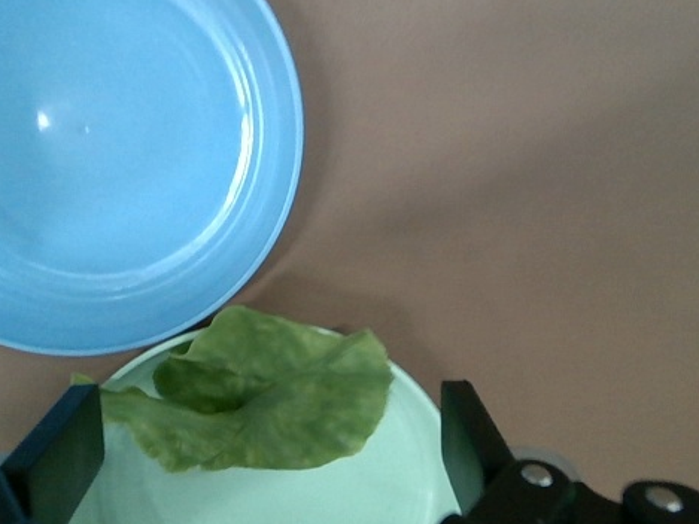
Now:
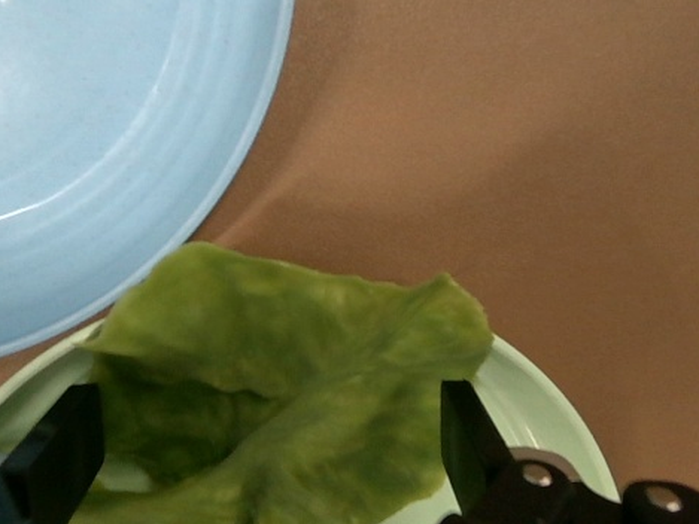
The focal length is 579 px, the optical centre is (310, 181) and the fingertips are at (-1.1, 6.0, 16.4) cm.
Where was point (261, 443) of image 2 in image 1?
[259, 405]
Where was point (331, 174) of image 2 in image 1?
[313, 262]
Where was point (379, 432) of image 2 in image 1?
[327, 412]
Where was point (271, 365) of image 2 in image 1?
[269, 364]
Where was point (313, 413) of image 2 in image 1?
[289, 393]
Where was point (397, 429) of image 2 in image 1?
[338, 412]
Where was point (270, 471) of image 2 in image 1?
[261, 423]
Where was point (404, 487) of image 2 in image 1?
[338, 447]
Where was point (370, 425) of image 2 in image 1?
[321, 406]
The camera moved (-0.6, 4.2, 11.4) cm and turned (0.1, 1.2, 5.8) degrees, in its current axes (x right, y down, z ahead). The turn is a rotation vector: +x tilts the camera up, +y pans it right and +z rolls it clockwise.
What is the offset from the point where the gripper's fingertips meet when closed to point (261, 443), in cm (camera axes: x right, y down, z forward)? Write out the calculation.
In image 1: (259, 405)
Lens distortion: small, but the point shifts too little to triangulate reliably
Estimated depth: about 15.2 cm
Right of the camera = (x - centre x) * depth / focal length = (261 - 310) * 15.2 / 579 = -1.3 cm
Down from the camera = (y - centre y) * depth / focal length = (443 - 181) * 15.2 / 579 = 6.9 cm
From the fingertips = (right, down, depth) - fingertips = (-1.3, 6.9, 15.2) - (-1.1, 6.0, 16.4) = (-0.2, 0.9, -1.2) cm
Between the fingers? yes
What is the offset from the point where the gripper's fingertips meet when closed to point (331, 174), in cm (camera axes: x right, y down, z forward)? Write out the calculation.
In image 1: (313, 262)
Lens distortion: small
Corrected for the turn = (313, 262) rotated by (-0.1, -1.2, -5.8) degrees = (309, 263)
Disparity in y = 263 - 174 = 89 px
Pixels from centre = 263 - 181 = 82 px
Depth = (focal length * move down - pixels from centre * move ahead) / disparity = (579 * 4.2 - 82 * 11.4) / 89 = (2431.8 - 934.8) / 89 = 1497 / 89 = 16.8 cm
Right of the camera = (x - centre x) * depth / focal length = (331 - 310) * 16.8 / 579 = 0.6 cm
Down from the camera = (y - centre y) * depth / focal length = (174 - 181) * 16.8 / 579 = -0.2 cm
From the fingertips = (right, down, depth) - fingertips = (0.6, -0.2, 16.8) - (-1.1, 6.0, 16.4) = (1.7, -6.2, 0.4) cm
Between the fingers? no
